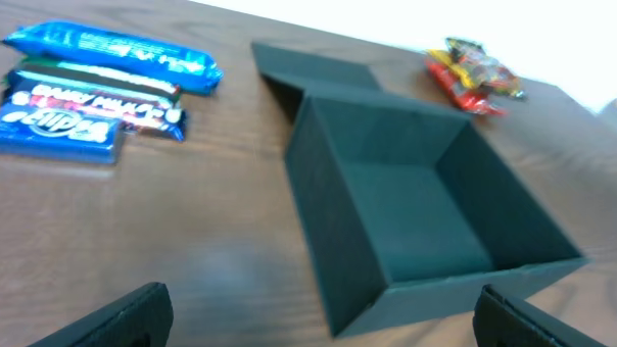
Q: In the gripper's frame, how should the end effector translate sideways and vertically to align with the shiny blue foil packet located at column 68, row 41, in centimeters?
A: You'd move 22.7 centimeters left and 5.7 centimeters up.
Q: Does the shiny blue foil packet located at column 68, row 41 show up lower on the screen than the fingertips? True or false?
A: False.
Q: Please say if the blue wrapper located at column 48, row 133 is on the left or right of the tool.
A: Left, as far as I can tell.
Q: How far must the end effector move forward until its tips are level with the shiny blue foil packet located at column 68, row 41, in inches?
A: 9.9 inches along the approach axis.
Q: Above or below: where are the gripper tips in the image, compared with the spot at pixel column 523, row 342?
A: In the image, the gripper tips are above the spot at pixel column 523, row 342.
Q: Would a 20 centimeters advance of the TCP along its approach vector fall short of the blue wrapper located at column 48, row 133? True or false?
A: false
